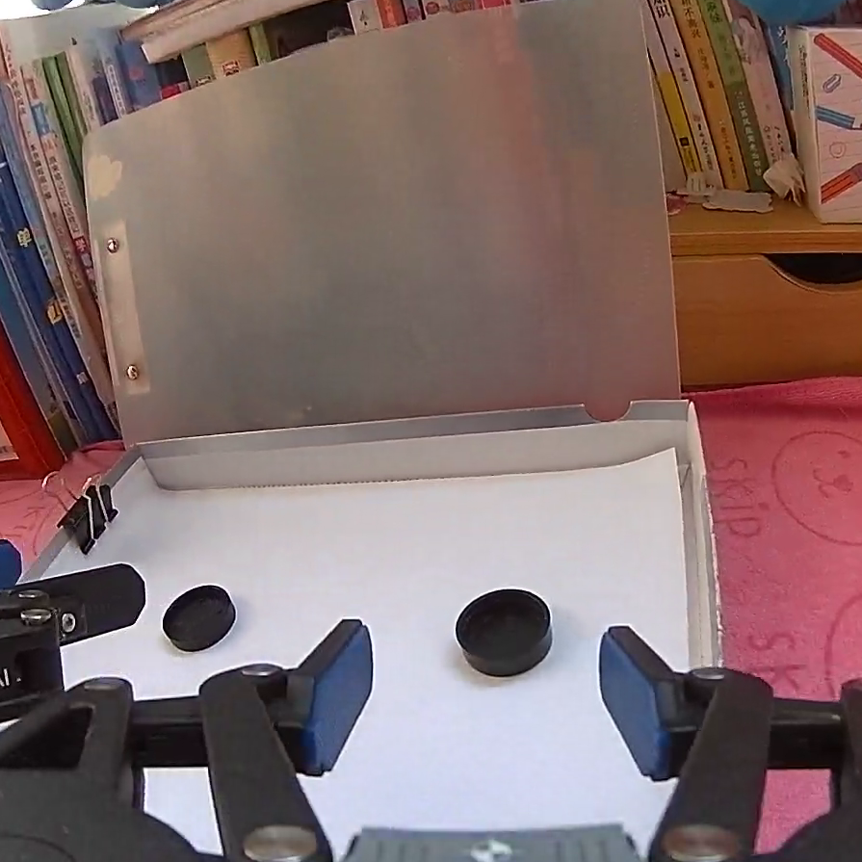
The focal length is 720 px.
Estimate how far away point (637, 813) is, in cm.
19.1
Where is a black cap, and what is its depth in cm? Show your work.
Pixel: (503, 628)
Opposite edges: (456, 633), (551, 633)
Span in the image = 551 - 456 = 95 px
Actual span: about 3.4 cm
Depth = focal length * actual span / span in the image = 720 * 3.4 / 95 = 25.8 cm
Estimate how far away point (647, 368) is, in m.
0.31
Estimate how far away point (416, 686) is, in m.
0.25
